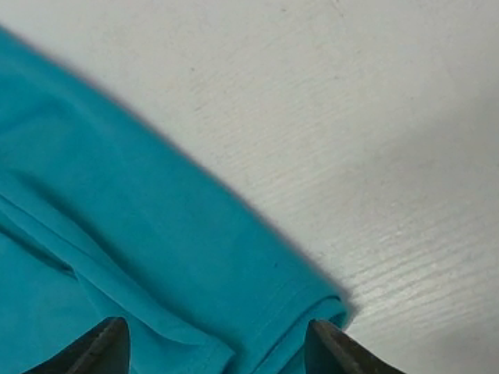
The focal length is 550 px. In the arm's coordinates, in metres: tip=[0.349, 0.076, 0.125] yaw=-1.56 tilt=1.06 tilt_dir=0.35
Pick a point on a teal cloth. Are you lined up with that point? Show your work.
Teal cloth: at (22, 214)
Going straight down, the gripper lands at: (344, 317)
Offset right in the image: about -0.198 m
Offset up in the image: about 0.061 m
Image right, in the arm's axes = (cos(yaw), sin(yaw)) = (cos(-1.56), sin(-1.56)) = (0.011, -1.000)
Image up, in the arm's axes = (-sin(yaw), cos(yaw)) = (1.000, 0.011)
Move = offset right * image right + offset up * image up = -0.198 * (0.011, -1.000) + 0.061 * (1.000, 0.011) = (0.059, 0.199) m
Goal = tip + move = (0.349, 0.076) + (0.059, 0.199) = (0.408, 0.275) m
Length of the move = sqrt(0.059^2 + 0.199^2) = 0.208 m
Lined up (within 0.02 m)? 0.208 >= 0.02, so no
